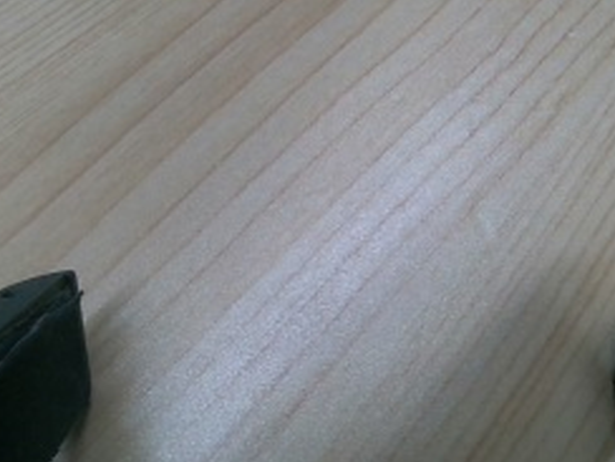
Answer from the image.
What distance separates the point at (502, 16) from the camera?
approx. 0.130m
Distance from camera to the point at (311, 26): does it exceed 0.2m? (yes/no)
no
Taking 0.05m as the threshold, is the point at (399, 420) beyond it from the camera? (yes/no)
yes
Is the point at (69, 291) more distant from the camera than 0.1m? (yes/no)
no
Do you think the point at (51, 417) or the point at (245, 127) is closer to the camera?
the point at (51, 417)
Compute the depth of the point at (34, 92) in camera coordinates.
approx. 0.121m
